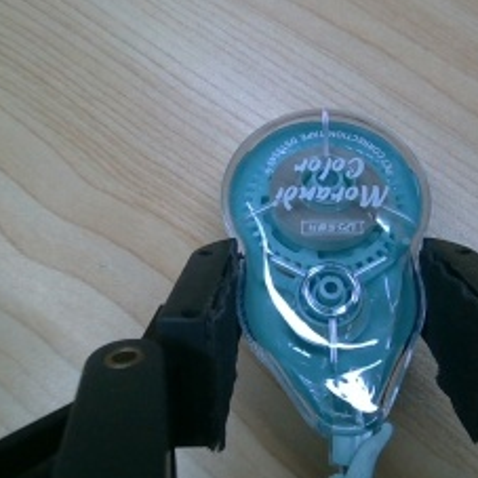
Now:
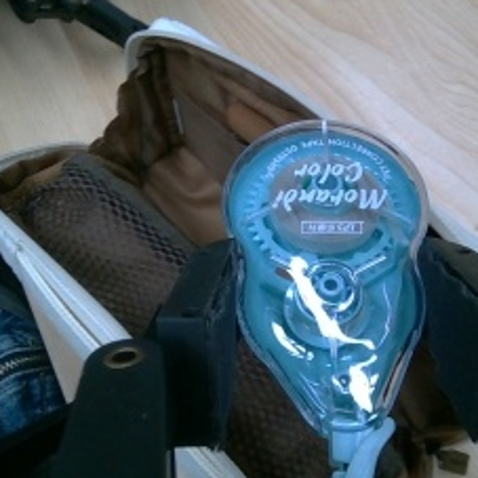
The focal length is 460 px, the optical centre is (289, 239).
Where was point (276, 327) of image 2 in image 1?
moved
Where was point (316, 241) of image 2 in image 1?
moved
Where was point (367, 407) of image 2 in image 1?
moved
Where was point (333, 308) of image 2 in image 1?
moved
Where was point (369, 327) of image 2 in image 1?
moved
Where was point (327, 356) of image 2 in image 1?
moved
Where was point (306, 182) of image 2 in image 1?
moved
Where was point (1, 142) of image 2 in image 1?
out of view
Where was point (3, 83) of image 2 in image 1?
out of view
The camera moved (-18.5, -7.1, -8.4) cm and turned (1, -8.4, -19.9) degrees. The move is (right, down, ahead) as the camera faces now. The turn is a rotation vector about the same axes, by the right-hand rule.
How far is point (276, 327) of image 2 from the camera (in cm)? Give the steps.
In image 1: it moved, so can't triangulate
Depth by eye ≈ 9.0 cm
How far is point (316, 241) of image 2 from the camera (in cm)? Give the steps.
In image 1: it moved, so can't triangulate
Depth by eye ≈ 9.3 cm
